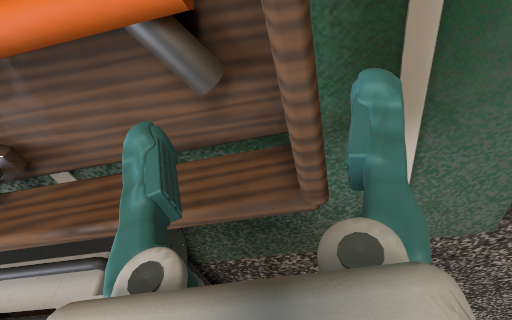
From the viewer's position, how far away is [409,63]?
30.2cm

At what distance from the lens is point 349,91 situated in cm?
33.0

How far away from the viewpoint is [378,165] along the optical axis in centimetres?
8.0

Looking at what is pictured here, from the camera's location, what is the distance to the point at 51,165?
0.402 m

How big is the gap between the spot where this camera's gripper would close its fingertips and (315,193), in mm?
161

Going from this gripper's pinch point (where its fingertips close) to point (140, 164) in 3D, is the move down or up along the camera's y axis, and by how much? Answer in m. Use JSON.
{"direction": "down", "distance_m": 0.018}

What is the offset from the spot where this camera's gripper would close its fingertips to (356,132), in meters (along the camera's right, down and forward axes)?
(0.030, 0.009, -0.032)

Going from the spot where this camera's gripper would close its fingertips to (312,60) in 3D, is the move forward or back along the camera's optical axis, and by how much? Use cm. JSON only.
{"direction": "forward", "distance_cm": 6.0}

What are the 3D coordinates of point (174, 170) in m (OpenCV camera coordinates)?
(-0.032, 0.004, 0.119)

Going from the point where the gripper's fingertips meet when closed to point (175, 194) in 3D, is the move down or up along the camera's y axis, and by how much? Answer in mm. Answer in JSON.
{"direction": "down", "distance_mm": 29}

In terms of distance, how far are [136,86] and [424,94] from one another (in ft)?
1.007

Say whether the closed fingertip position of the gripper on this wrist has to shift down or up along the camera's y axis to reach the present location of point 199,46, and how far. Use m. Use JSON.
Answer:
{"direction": "up", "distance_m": 0.083}

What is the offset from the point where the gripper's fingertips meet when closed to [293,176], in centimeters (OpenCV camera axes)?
(3.6, 3.3, 17.1)

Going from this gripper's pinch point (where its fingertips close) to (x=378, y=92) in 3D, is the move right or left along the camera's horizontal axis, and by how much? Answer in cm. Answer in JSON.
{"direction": "right", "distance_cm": 3.9}

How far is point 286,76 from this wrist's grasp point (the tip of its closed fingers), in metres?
0.076

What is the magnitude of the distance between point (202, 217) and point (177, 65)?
0.466 ft

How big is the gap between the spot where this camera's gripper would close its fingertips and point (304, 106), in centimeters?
8.8

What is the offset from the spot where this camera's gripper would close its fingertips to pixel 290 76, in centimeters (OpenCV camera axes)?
(2.1, -3.4, 6.4)

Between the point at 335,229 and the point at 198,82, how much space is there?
23.3 cm

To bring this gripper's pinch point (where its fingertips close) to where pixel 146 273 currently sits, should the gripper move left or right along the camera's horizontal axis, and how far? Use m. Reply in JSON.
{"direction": "left", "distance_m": 0.027}
